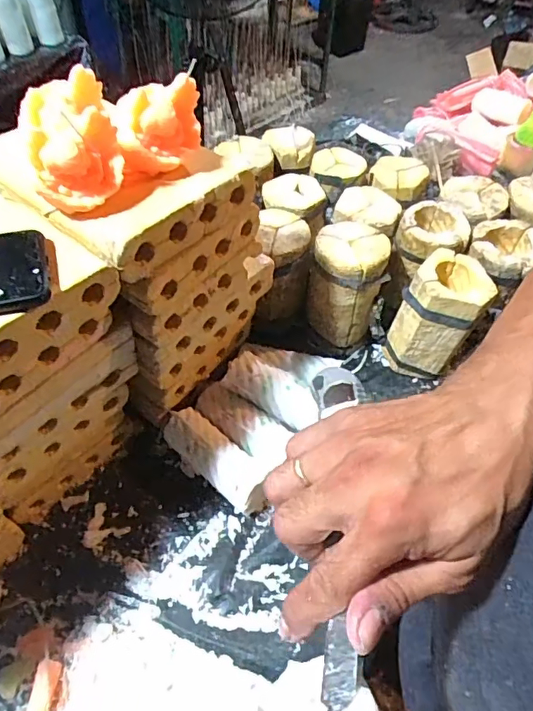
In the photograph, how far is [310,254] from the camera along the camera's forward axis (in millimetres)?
618

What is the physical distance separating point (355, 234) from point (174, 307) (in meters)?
0.28

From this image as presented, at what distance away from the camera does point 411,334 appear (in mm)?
613

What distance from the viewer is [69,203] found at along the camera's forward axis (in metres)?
0.38

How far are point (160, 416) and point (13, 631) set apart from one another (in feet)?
0.84

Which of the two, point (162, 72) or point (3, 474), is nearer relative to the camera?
point (3, 474)

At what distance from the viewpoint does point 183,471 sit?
1.955ft

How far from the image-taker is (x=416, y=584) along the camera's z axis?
0.22m

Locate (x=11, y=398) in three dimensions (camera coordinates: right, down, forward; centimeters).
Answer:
(-20.0, 3.3, 38.9)

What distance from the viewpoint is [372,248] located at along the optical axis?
603 millimetres

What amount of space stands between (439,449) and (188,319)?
12.39 inches

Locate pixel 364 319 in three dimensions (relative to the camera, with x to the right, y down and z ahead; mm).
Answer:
(129, -48, 652)

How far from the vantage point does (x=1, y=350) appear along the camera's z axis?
34.2cm

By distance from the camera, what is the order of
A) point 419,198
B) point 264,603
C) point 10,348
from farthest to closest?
point 419,198 > point 264,603 > point 10,348

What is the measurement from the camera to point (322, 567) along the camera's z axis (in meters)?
0.23

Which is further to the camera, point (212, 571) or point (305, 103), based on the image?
point (305, 103)

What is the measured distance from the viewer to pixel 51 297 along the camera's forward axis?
0.35 metres

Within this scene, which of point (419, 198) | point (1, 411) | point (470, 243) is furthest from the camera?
point (419, 198)

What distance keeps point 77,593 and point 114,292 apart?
0.33m

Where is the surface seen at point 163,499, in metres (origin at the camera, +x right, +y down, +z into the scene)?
(-0.120, 0.168, 0.577)

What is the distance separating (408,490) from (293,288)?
1.540 ft

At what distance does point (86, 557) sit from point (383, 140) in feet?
2.99

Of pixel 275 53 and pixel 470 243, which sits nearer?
pixel 470 243
